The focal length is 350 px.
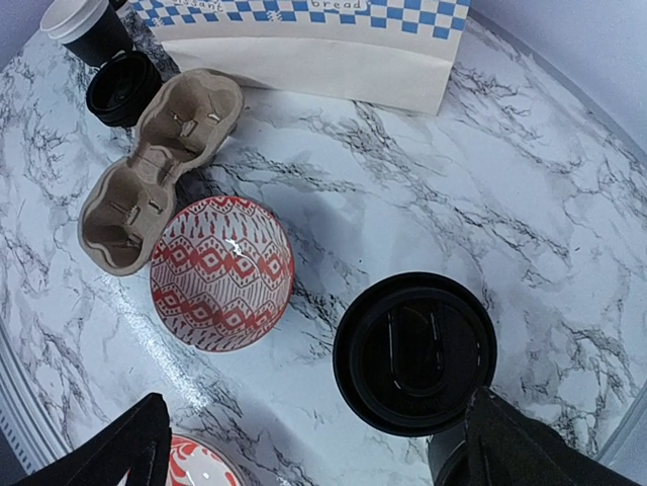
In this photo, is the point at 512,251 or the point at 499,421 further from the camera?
the point at 512,251

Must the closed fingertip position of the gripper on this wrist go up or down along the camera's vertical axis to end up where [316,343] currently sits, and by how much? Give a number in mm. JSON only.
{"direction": "down", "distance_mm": 34}

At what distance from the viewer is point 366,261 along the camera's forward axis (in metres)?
0.29

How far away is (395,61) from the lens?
0.853 feet

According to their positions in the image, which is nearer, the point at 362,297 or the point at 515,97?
the point at 362,297

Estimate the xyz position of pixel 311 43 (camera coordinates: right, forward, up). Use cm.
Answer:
(-0.3, 26.1, 16.5)

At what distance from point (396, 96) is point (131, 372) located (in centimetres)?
37.0

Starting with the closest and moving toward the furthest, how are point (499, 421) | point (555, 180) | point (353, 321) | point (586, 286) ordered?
1. point (499, 421)
2. point (353, 321)
3. point (586, 286)
4. point (555, 180)

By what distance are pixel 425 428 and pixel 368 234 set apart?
0.578ft

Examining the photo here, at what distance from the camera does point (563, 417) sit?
0.785ft

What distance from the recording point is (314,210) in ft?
1.01

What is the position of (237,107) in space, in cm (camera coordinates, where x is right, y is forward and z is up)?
(-7.0, 29.3, 11.9)

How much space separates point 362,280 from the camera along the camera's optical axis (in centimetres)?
29.1

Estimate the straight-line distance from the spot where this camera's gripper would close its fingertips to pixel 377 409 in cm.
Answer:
7.9

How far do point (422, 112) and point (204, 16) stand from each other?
223 millimetres

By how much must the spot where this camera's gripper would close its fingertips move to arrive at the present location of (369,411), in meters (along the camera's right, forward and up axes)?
(0.027, 0.070, -0.036)

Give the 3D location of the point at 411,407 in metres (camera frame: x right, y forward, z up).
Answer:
(0.048, 0.157, -0.083)

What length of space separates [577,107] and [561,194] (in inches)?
4.84

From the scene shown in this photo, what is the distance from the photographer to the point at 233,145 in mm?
334

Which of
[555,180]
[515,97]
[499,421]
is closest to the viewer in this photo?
[499,421]

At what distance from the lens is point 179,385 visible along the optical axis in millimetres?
288

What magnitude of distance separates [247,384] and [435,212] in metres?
0.22

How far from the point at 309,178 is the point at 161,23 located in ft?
0.68

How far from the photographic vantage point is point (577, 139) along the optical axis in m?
0.29

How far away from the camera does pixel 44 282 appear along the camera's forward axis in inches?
12.99

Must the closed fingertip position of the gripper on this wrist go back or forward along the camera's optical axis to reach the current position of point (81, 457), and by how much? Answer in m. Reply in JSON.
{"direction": "back", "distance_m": 0.038}
